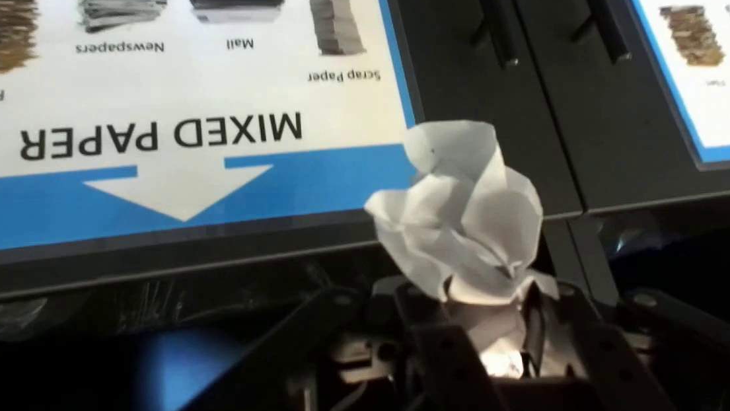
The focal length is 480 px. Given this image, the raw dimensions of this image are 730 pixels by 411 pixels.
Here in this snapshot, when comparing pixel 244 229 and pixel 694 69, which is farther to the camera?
pixel 694 69

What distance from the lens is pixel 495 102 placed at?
0.318 meters

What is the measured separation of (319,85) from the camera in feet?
0.990

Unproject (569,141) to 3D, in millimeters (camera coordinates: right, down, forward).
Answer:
(135, -42, 316)

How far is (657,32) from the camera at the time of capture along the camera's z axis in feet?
1.183

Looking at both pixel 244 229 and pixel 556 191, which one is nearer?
pixel 244 229

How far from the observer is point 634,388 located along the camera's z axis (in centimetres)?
8.3

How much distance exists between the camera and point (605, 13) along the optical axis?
331mm

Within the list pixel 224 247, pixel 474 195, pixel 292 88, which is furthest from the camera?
pixel 292 88

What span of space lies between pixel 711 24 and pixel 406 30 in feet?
0.815

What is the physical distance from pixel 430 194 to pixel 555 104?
0.222 m

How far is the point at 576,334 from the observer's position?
10.0 cm

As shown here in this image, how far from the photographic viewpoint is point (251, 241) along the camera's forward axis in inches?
10.46

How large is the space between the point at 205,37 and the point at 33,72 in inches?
3.75

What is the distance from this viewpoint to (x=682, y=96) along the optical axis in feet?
1.128

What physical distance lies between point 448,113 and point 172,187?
0.563 ft

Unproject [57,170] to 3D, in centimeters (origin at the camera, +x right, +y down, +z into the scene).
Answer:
(-16.3, -1.9, 26.0)

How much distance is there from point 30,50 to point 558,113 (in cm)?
32.4

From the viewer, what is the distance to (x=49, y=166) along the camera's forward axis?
0.259m

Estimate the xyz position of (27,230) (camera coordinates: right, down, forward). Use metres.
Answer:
(-0.171, 0.013, 0.248)

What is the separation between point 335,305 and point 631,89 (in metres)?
0.312

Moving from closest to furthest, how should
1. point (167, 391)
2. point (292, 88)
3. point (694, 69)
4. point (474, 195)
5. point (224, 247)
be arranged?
point (474, 195)
point (224, 247)
point (292, 88)
point (694, 69)
point (167, 391)

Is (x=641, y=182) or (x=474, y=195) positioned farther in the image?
(x=641, y=182)
